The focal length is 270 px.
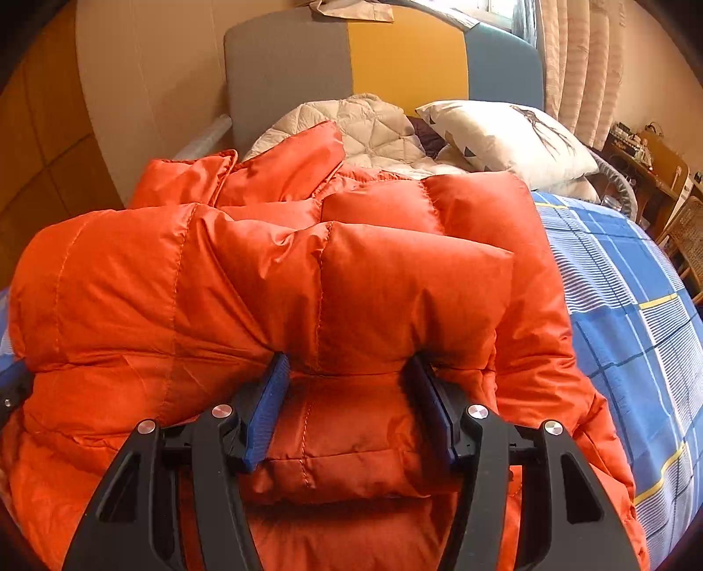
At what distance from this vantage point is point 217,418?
6.4cm

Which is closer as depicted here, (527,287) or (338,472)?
(338,472)

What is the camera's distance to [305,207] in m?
0.136

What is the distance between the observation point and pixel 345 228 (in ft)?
0.309

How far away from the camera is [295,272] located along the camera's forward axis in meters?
0.090

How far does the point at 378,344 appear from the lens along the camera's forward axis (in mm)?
93

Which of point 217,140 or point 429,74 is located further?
point 429,74

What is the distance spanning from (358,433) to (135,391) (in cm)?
9.6

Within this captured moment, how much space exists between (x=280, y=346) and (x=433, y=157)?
68.0cm

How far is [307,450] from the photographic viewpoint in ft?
0.256

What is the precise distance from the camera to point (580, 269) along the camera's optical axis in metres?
0.196

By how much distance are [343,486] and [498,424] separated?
5.2cm

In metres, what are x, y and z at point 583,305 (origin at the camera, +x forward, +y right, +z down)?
(0.165, 0.194, 0.010)

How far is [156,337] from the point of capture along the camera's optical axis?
9.0 cm

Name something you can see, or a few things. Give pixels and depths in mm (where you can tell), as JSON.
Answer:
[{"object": "white printed pillow", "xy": [505, 136], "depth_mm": 460}, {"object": "coat", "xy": [264, 286], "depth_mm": 91}, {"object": "bed", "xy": [624, 308]}]

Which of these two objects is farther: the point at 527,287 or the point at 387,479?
the point at 527,287

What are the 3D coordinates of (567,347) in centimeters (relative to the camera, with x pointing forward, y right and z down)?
(9.6, 10.2, 2.5)

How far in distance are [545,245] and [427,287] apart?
84 mm
